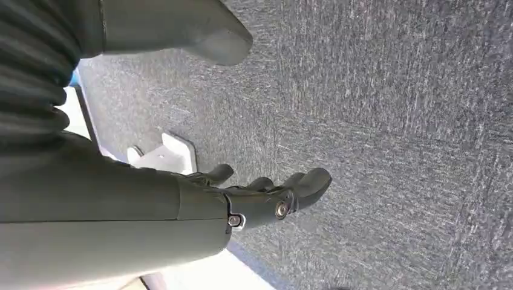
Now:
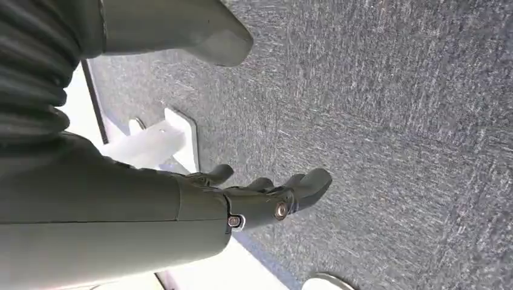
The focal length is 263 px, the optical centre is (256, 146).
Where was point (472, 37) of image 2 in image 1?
[458, 36]
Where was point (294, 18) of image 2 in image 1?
[283, 34]
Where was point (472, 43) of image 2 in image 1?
[459, 42]
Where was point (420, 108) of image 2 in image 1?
[415, 109]
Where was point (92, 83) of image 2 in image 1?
[89, 115]
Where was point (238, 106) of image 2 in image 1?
[235, 125]
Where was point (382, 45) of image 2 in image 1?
[371, 52]
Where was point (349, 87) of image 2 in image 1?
[343, 96]
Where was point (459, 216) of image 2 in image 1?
[469, 215]
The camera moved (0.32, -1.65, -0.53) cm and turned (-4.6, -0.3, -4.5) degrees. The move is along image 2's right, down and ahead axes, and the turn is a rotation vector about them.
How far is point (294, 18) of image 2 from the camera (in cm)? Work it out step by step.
Match in image 1: (283, 34)
Lens distortion: small
Without the rotation = (283, 34) rotated by (4.6, 0.3, 4.5) degrees = (295, 11)
Disparity in y = 11 - 18 = -7 px, too small to triangulate
Depth by eye ≈ 74.5 cm
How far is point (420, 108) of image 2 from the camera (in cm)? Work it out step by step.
Match in image 1: (415, 109)
Lens distortion: small
Without the rotation = (415, 109) rotated by (4.6, 0.3, 4.5) degrees = (422, 100)
Disparity in y = 100 - 108 = -8 px, too small to triangulate
Depth by eye ≈ 57.5 cm
